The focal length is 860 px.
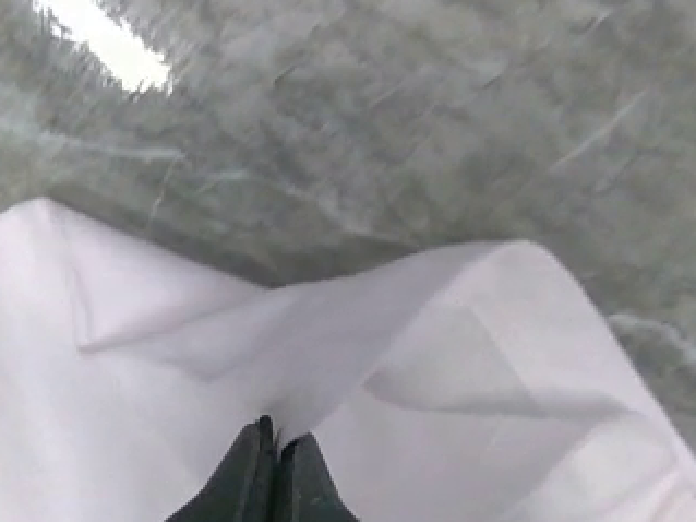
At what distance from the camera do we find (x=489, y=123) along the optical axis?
0.684 feet

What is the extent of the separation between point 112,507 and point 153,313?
2.00 inches

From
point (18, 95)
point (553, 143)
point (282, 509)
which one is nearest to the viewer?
point (282, 509)

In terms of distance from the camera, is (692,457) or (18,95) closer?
(18,95)

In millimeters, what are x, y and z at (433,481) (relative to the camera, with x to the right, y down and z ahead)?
(22, 57, 217)

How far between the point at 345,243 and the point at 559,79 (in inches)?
2.52

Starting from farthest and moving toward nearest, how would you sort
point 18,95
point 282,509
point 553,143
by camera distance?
point 553,143 → point 18,95 → point 282,509

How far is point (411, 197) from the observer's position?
0.681ft

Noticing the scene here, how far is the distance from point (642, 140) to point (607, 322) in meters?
0.046

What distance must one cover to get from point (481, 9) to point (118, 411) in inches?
4.99

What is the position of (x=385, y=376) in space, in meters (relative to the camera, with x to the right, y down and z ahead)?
(0.009, 0.029, 0.211)

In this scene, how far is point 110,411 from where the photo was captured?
0.660ft

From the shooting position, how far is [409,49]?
203mm

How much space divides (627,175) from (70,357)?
14.2 cm

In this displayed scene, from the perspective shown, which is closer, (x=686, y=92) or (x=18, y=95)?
(x=18, y=95)

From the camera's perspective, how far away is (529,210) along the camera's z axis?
21.3cm

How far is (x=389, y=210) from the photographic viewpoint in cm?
20.7

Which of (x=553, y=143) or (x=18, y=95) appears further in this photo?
(x=553, y=143)

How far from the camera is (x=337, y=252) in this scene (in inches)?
8.12

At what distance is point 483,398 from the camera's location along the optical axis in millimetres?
216

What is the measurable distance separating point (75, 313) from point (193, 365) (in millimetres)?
30

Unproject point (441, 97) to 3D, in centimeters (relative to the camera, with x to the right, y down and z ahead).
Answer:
(2.2, -3.8, 20.5)

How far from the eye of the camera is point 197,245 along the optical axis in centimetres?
20.0
